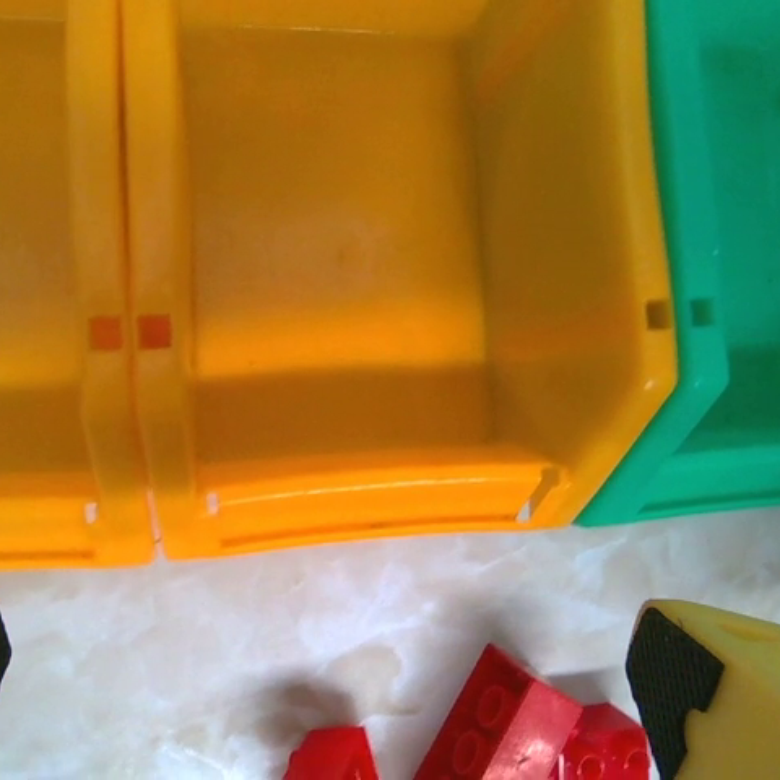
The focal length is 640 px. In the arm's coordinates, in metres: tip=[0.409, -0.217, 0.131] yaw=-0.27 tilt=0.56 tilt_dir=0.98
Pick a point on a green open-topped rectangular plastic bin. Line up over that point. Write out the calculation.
Green open-topped rectangular plastic bin: pixel (745, 72)
Spot straight below the gripper: (255, 544)
Error right in the image ≈ 0.186 m
Error up in the image ≈ 0.169 m
Image right, in the arm's axes = (cos(yaw), sin(yaw)) = (cos(-0.27), sin(-0.27)) = (0.964, -0.267)
Image up, in the arm's axes = (-sin(yaw), cos(yaw)) = (0.267, 0.964)
Move = error right * image right + error up * image up = 0.186 * (0.964, -0.267) + 0.169 * (0.267, 0.964) = (0.224, 0.113) m
Target = tip + move = (0.409, -0.217) + (0.224, 0.113) = (0.633, -0.104) m
Distance to move = sqrt(0.224^2 + 0.113^2) = 0.251 m
Lined up to begin with (within 0.02 m)? 0.251 >= 0.02, so no
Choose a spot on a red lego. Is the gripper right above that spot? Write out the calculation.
Red lego: pixel (506, 730)
Spot straight below the gripper: (255, 544)
Error right in the image ≈ 0.075 m
Error up in the image ≈ -0.057 m
Image right, in the arm's axes = (cos(yaw), sin(yaw)) = (cos(-0.27), sin(-0.27)) = (0.964, -0.267)
Image up, in the arm's axes = (-sin(yaw), cos(yaw)) = (0.267, 0.964)
Move = error right * image right + error up * image up = 0.075 * (0.964, -0.267) + (-0.057) * (0.267, 0.964) = (0.057, -0.075) m
Target = tip + move = (0.409, -0.217) + (0.057, -0.075) = (0.466, -0.292) m
Distance to move = sqrt(0.057^2 + (-0.075)^2) = 0.094 m
Lined up (within 0.02 m)? 0.094 >= 0.02, so no
